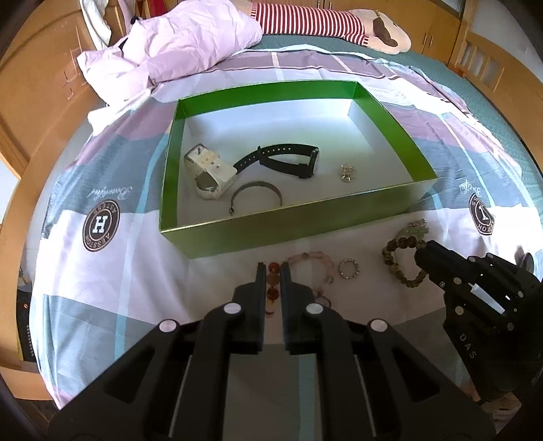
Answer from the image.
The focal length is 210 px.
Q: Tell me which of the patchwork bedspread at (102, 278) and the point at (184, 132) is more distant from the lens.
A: point at (184, 132)
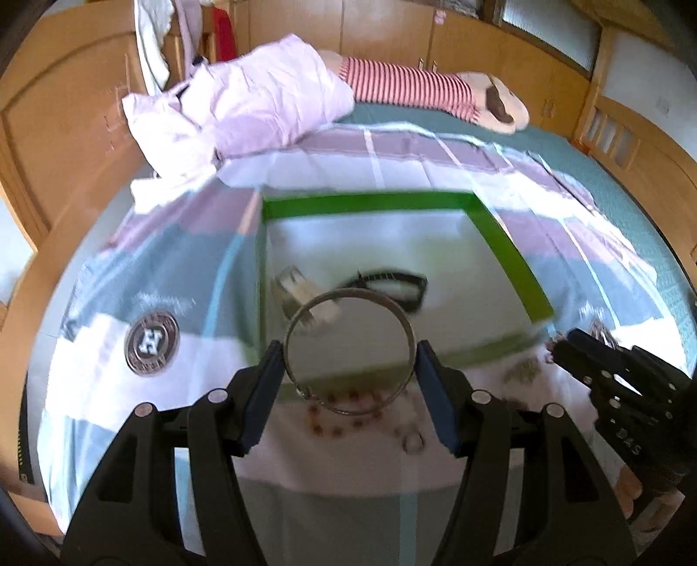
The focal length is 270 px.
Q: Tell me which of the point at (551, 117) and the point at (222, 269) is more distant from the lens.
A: point at (551, 117)
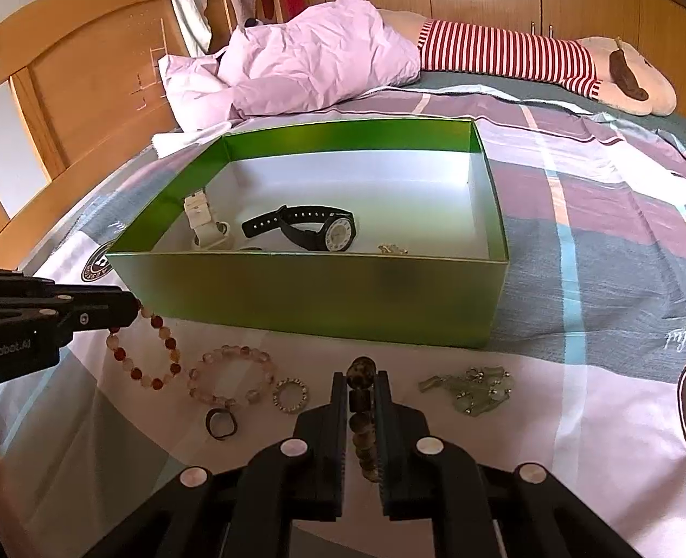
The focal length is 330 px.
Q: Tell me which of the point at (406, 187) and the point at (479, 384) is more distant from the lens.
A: point at (406, 187)
